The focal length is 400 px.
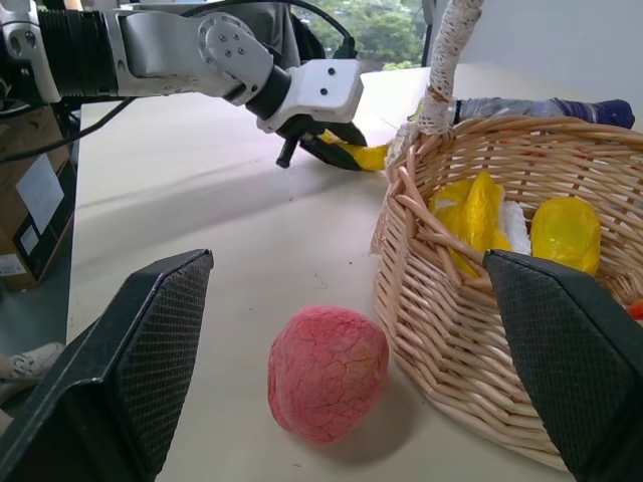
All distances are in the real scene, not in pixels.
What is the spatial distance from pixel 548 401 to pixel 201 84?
0.982ft

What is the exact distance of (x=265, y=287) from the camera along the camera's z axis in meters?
0.28

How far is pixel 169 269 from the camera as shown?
7.8 cm

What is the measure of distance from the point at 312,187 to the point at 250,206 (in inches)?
2.63

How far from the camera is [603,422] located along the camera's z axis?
0.06m

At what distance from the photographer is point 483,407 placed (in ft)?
0.61

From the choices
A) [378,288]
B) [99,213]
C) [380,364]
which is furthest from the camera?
[99,213]

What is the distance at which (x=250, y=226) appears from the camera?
336 mm

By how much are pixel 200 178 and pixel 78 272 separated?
15.0 cm

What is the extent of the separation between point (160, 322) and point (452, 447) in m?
0.17

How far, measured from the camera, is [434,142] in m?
0.25

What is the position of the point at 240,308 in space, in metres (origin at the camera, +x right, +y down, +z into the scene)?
(-0.050, 0.045, 0.264)

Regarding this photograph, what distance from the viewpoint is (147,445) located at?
64mm

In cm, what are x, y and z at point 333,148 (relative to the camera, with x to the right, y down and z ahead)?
(1.7, -9.3, 40.0)

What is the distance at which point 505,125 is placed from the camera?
0.27 metres

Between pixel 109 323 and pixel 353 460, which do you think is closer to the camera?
pixel 109 323

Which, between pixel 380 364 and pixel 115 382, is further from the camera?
pixel 380 364

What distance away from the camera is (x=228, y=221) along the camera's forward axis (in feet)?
1.12

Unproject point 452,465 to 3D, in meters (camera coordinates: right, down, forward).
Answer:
(0.063, 0.105, 0.183)

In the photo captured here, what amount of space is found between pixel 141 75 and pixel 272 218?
5.75 inches

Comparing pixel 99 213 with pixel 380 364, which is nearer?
pixel 380 364

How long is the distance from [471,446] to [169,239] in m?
0.26

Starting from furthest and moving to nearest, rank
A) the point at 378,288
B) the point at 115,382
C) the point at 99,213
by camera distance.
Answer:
the point at 99,213 → the point at 378,288 → the point at 115,382
